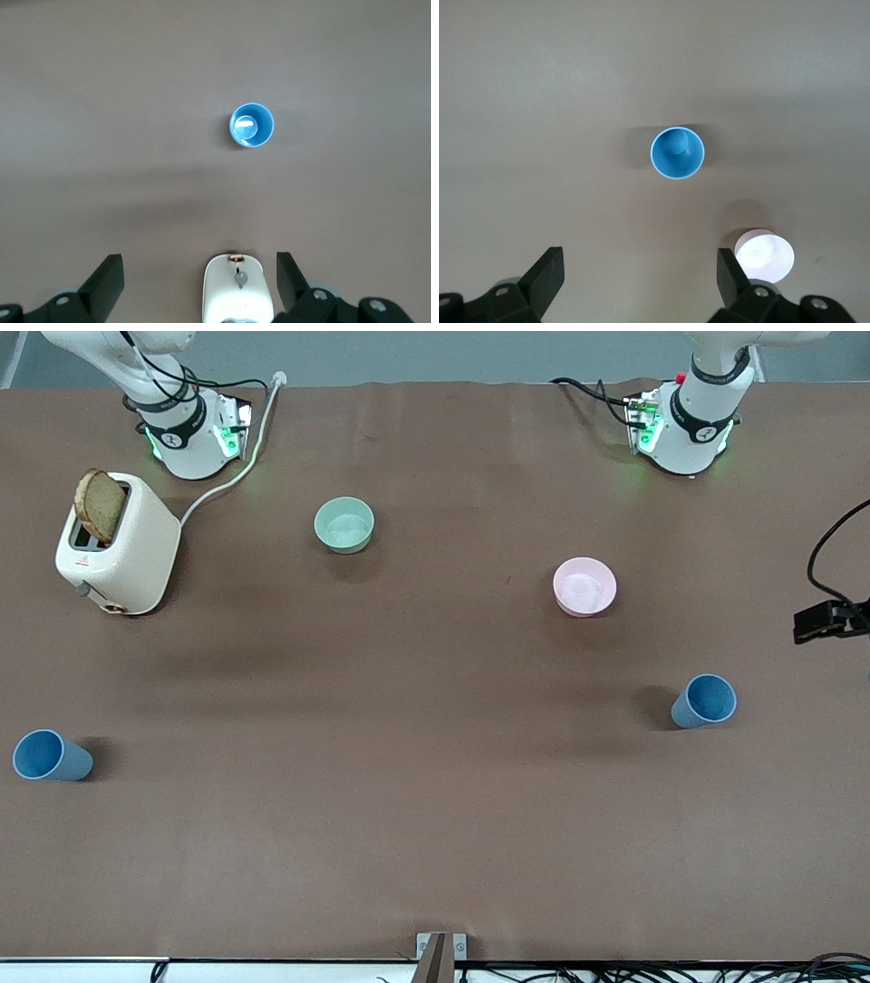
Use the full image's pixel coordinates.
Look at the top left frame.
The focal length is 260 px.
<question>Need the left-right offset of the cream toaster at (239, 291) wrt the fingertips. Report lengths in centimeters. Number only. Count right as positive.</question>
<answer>5.4</answer>
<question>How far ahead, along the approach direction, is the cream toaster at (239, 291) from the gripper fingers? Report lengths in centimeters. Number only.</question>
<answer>28.9</answer>
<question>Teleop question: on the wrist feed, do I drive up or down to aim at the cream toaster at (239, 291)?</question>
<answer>down</answer>
